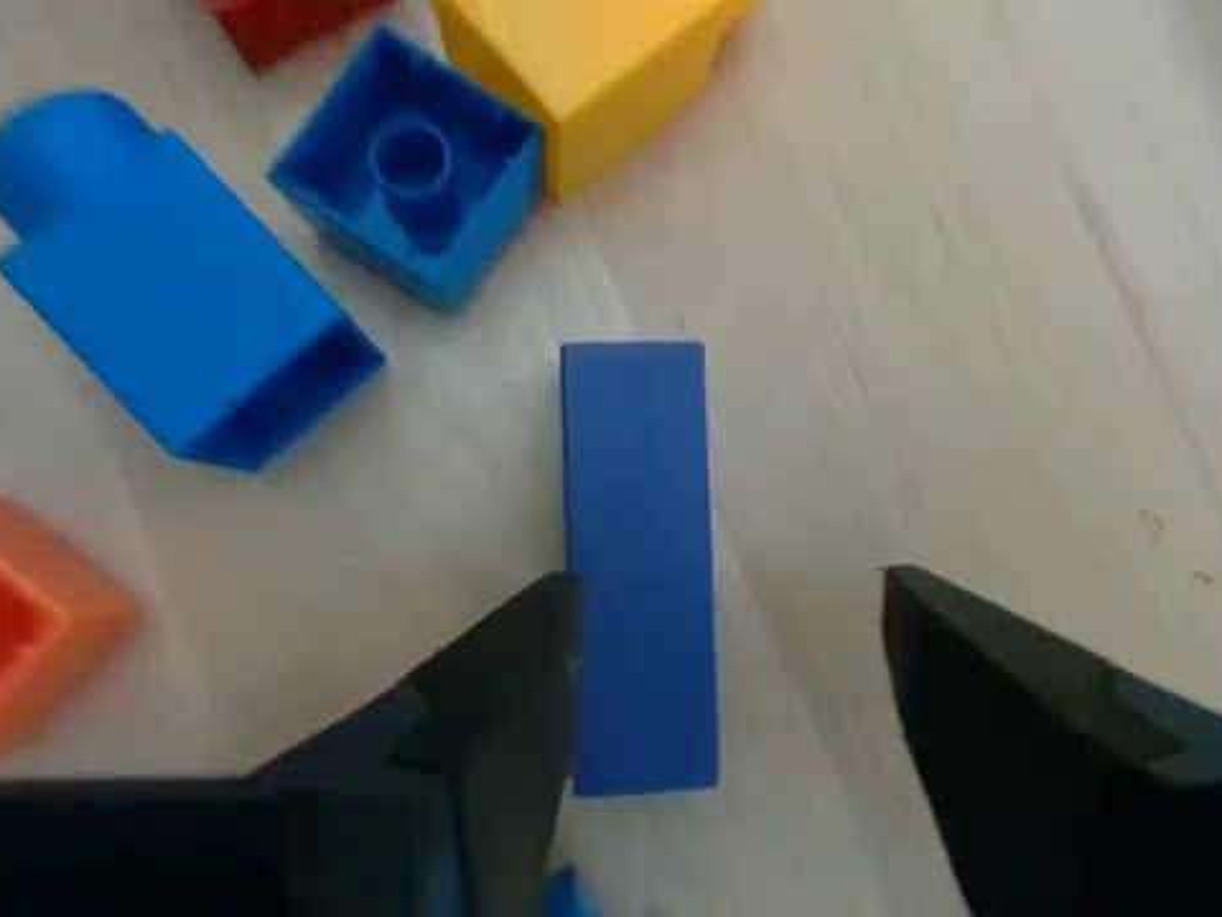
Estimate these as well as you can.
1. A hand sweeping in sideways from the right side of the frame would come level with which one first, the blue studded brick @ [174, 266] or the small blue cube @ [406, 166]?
the small blue cube
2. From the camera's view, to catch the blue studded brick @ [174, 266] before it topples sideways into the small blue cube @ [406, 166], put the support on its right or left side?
right
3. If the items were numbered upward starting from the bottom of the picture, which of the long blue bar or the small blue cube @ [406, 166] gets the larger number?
the small blue cube
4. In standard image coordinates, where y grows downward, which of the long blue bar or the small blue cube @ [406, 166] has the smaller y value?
the small blue cube
